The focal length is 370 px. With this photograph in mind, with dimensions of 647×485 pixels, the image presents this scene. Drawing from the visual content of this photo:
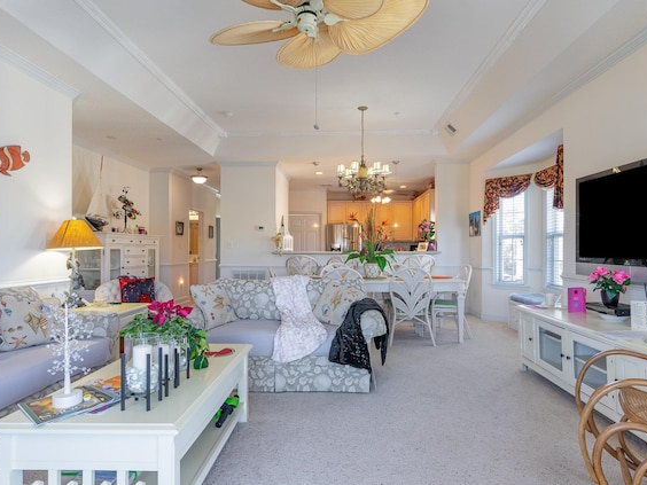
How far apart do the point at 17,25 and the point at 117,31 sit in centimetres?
73

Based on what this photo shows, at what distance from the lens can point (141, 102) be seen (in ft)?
12.9

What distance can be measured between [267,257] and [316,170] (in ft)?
6.68

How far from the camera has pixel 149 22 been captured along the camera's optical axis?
3022mm

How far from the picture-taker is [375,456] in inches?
80.3

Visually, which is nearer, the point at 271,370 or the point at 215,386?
the point at 215,386

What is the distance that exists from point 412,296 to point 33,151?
3916 mm

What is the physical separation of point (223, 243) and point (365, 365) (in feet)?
14.4

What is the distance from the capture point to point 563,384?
271 centimetres

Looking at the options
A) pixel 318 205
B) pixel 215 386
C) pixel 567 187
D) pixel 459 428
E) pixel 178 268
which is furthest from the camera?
pixel 318 205

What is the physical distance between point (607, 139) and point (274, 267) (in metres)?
5.00

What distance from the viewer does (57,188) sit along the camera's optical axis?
355cm

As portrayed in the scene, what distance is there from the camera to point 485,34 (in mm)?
3161

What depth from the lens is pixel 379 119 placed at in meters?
5.31

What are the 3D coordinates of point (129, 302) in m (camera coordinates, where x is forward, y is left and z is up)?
(4.30, 2.23, -0.69)

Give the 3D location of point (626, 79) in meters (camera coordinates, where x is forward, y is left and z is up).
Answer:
(2.76, -2.31, 1.24)

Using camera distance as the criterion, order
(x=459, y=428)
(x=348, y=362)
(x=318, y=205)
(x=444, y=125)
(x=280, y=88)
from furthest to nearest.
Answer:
1. (x=318, y=205)
2. (x=444, y=125)
3. (x=280, y=88)
4. (x=348, y=362)
5. (x=459, y=428)

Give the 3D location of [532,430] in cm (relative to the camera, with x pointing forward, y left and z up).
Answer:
(230, -132, -119)

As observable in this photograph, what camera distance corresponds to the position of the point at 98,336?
2.93 meters

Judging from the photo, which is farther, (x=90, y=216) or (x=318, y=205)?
(x=318, y=205)

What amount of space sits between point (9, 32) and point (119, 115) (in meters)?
1.53

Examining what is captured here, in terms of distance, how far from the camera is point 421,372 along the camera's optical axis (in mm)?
3426

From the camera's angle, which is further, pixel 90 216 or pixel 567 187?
pixel 90 216
